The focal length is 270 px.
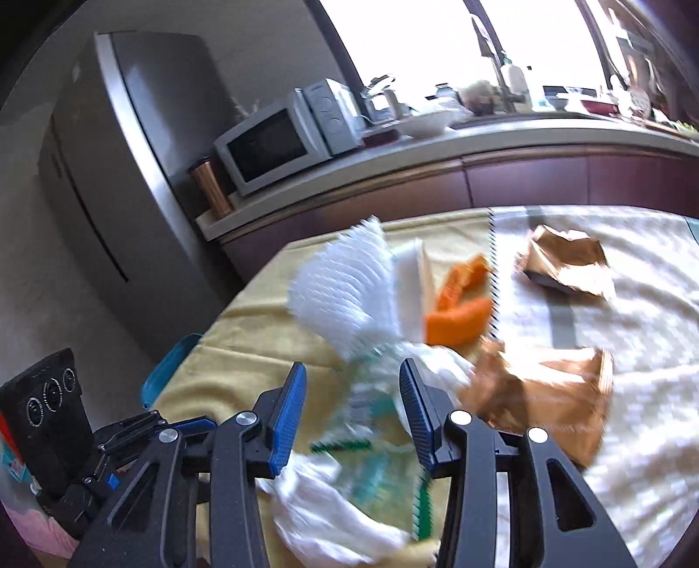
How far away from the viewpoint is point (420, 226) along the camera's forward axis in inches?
14.09

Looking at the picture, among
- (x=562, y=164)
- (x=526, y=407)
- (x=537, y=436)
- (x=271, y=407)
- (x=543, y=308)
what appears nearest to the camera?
(x=537, y=436)

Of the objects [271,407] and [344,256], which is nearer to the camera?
[271,407]

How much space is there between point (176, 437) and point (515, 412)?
166mm

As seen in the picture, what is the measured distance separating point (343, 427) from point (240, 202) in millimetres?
882

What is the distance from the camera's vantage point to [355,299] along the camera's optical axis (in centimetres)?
19.6

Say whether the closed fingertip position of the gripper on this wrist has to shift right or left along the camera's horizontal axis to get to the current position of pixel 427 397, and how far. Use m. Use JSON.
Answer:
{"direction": "right", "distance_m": 0.026}

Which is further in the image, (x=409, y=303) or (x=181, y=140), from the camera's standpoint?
(x=181, y=140)

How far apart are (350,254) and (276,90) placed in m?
1.124

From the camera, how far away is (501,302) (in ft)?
0.691

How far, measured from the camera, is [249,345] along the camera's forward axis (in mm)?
302

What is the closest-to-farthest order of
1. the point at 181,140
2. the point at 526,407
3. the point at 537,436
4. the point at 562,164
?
1. the point at 537,436
2. the point at 526,407
3. the point at 562,164
4. the point at 181,140

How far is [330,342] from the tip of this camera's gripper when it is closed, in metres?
0.069

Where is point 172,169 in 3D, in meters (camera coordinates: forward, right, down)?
(0.622, -0.556, -0.414)

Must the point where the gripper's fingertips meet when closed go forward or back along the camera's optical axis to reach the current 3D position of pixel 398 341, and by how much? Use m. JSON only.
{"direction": "forward", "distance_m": 0.055}

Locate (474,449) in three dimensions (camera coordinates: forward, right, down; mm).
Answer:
(60, 34, 40)

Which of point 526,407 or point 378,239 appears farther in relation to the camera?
point 378,239

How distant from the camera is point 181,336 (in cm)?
98.3

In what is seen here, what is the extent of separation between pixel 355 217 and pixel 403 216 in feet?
0.373

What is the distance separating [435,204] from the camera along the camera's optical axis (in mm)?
562

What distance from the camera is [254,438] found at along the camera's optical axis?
0.072 m

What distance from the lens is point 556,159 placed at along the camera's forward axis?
408 mm

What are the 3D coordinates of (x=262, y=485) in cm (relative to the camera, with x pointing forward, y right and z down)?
(15.4, -6.4, 13.2)

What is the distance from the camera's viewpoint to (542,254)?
0.205 metres

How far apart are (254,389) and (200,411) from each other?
76mm

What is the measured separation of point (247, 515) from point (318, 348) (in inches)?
8.40

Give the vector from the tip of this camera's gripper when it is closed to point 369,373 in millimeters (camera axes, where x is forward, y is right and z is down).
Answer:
(37, 11, 8)
